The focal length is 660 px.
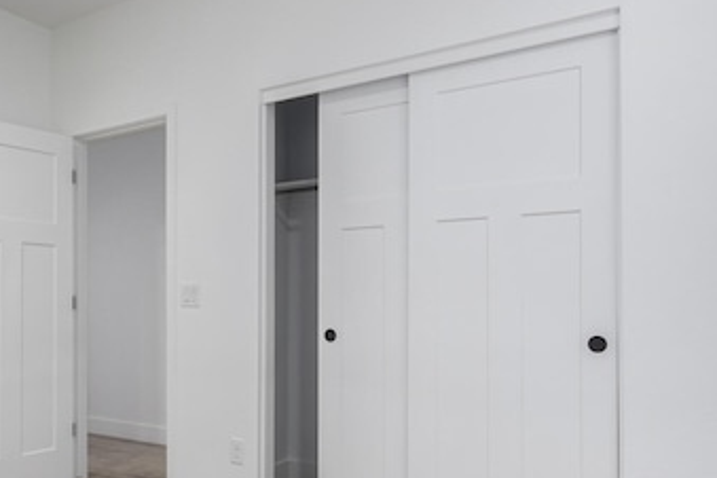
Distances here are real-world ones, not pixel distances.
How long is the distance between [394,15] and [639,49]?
97 cm

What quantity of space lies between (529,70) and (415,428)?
1.49m

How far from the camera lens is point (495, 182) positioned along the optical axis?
2.71m

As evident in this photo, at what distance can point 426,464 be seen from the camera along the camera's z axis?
9.01ft

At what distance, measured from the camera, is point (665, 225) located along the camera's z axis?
2360 mm

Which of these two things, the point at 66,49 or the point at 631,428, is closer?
the point at 631,428

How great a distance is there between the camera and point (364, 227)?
119 inches

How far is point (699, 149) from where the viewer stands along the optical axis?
7.68ft

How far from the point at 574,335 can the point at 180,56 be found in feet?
7.79

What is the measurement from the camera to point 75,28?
3912 mm

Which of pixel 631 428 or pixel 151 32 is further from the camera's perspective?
pixel 151 32

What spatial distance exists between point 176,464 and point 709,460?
7.68 feet

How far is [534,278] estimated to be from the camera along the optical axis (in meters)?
2.62

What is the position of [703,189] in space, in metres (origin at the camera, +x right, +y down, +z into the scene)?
(1.09, -0.15, 2.32)

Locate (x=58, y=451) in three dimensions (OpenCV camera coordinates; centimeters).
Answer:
(-177, 125, 358)

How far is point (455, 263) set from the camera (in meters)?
2.76

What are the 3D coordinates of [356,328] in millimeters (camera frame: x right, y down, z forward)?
(-21, 415, 3006)

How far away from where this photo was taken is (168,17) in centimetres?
353

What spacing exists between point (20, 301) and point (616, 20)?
314 cm

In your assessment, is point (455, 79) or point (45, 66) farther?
point (45, 66)

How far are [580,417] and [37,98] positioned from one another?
3492 millimetres

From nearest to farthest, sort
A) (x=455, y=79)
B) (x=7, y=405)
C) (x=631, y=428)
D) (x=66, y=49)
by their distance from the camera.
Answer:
(x=631, y=428)
(x=455, y=79)
(x=7, y=405)
(x=66, y=49)

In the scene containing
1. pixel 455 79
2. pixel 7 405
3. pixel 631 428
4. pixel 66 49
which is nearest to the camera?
pixel 631 428
